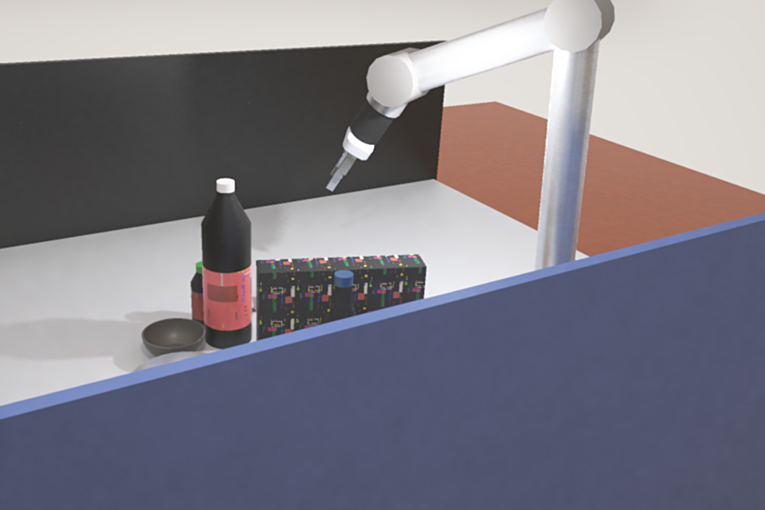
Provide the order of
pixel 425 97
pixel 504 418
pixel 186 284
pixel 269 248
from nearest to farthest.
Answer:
pixel 504 418
pixel 186 284
pixel 269 248
pixel 425 97

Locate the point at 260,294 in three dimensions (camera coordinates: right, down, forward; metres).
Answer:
(-0.208, 0.067, 1.405)

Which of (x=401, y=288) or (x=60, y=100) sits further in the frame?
(x=60, y=100)

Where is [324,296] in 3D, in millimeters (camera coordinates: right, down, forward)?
(-100, 73, 1433)

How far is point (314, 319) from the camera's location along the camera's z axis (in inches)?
56.99

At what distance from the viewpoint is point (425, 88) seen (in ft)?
5.109

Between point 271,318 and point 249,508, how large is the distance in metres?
0.579

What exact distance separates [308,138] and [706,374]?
1247mm

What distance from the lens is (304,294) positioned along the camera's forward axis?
1.423m

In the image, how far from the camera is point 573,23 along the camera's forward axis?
4.479ft

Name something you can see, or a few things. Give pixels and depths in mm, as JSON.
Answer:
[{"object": "bowl", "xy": [173, 336], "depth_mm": 1526}]

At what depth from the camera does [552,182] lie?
1.492m

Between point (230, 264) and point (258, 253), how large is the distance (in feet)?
1.555

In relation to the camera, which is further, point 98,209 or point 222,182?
point 98,209

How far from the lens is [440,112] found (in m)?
2.421

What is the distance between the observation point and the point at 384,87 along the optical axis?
1551 mm

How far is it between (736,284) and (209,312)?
0.891 meters

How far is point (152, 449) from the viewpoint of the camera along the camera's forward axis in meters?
0.778
